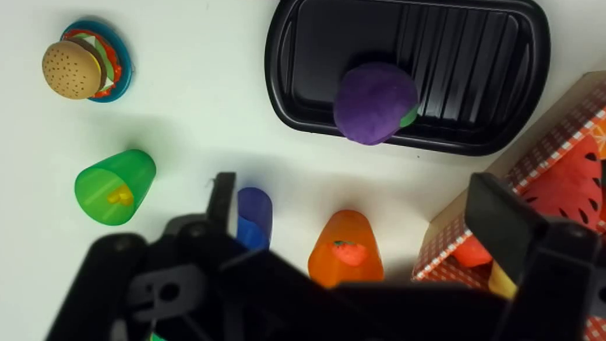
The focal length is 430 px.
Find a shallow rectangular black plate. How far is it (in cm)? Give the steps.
Pixel: (347, 26)
Endpoints: (264, 57), (546, 80)
Size in the image = √((546 - 264)² + (80 - 57)²) = 283 px
True size ≈ 26.0 cm
Depth = focal length · true size / size in the image = 430 · 26.0 / 283 = 39.5 cm
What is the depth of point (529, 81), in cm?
38.7
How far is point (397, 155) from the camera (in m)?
0.474
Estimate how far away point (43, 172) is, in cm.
60.8
